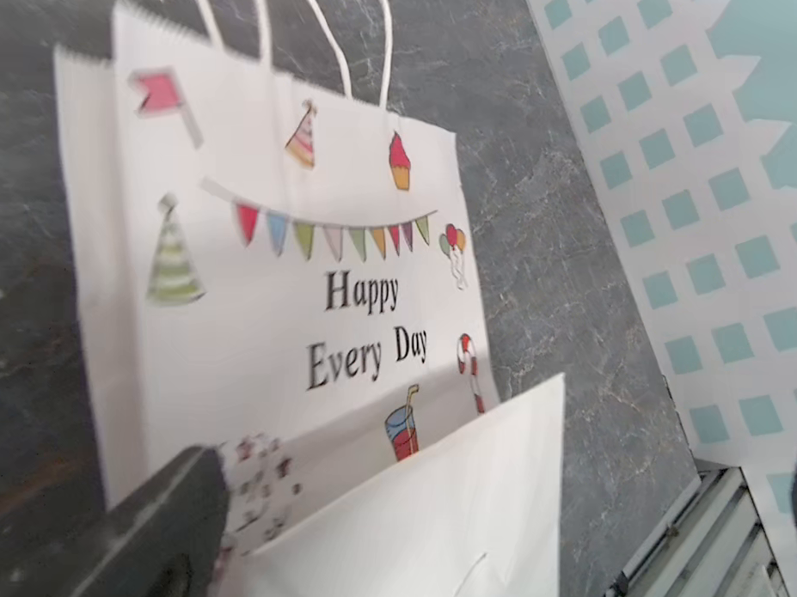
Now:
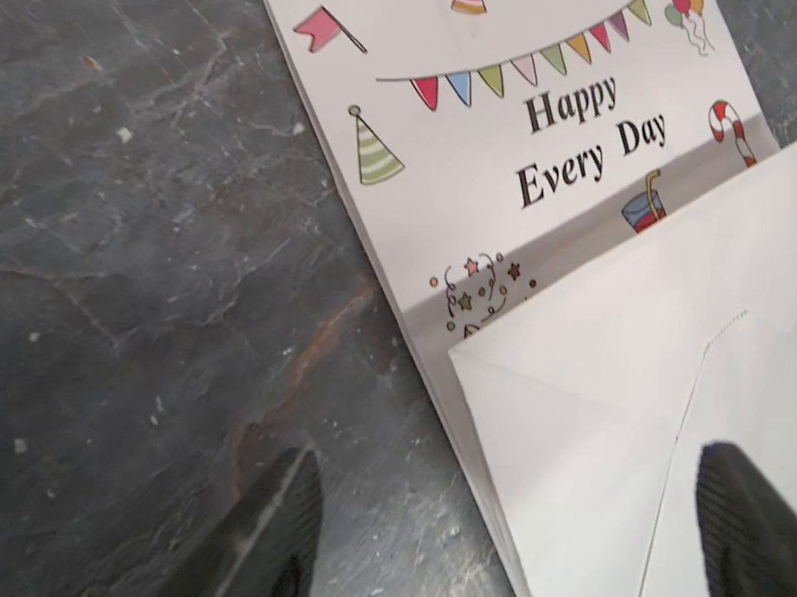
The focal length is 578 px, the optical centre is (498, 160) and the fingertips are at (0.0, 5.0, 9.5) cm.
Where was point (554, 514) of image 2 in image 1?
out of view
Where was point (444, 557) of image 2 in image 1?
out of view
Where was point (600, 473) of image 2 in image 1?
out of view
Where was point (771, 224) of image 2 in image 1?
[513, 466]
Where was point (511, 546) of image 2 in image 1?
out of view
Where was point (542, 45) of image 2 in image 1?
[352, 223]
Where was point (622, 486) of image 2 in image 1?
out of view
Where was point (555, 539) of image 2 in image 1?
out of view
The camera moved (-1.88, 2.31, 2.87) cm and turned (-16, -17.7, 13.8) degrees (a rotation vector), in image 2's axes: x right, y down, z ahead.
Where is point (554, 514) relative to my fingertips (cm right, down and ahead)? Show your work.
Same point in image 1: out of view, so can't triangulate
Estimated depth ≈ 19.0 cm
Right of the camera ≈ 1.8 cm
Down from the camera ≈ 10.9 cm
Offset = (right, down, depth) − fingertips = (1.8, 10.9, 19.0) − (0.0, 5.0, 9.5) = (1.8, 5.9, 9.5) cm
Is that point where the fingertips would close? no
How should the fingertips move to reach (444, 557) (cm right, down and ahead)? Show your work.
Same point in image 1: out of view, so can't triangulate
Estimated depth ≈ 18.3 cm
Right of the camera ≈ -1.7 cm
Down from the camera ≈ 11.8 cm
Offset = (right, down, depth) − fingertips = (-1.7, 11.8, 18.3) − (0.0, 5.0, 9.5) = (-1.7, 6.8, 8.8) cm
Is that point where the fingertips would close? no
